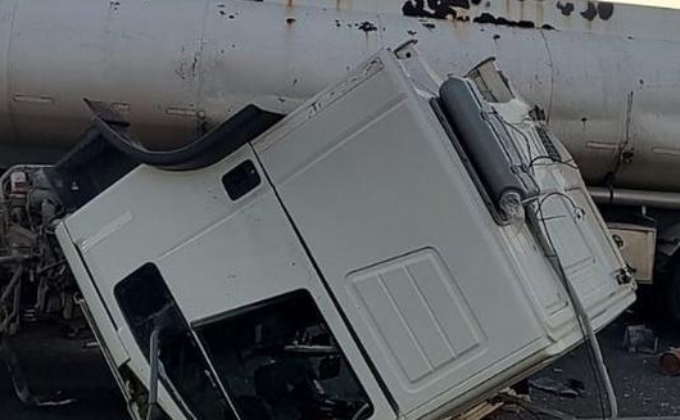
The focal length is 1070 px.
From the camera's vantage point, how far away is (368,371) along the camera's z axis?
433 centimetres

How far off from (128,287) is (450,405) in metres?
1.65

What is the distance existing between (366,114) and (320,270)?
0.67 meters

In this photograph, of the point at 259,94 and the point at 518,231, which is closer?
the point at 518,231

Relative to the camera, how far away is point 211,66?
370 inches

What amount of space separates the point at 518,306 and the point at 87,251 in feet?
7.04

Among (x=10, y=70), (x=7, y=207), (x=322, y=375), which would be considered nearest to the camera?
(x=322, y=375)

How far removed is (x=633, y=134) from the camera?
10011 millimetres

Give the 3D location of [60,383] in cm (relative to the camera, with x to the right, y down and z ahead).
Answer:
(-192, 120, 751)

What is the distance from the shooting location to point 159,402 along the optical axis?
4.86 meters

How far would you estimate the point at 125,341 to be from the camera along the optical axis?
16.1 ft

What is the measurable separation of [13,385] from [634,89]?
20.1 feet

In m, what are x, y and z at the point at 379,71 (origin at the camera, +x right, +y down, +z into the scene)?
(0.16, -0.57, 4.38)

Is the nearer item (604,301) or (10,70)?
(604,301)

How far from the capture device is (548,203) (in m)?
4.80

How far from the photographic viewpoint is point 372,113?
4.37 m

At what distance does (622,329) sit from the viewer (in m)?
10.3

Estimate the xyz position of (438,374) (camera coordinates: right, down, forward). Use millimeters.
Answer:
(389, 648, 4202)

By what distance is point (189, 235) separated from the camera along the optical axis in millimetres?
4794

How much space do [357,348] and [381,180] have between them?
0.69 meters

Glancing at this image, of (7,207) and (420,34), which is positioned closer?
(7,207)

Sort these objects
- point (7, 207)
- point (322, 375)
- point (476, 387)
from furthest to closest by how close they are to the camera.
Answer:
1. point (7, 207)
2. point (322, 375)
3. point (476, 387)

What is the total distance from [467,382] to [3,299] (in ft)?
10.7
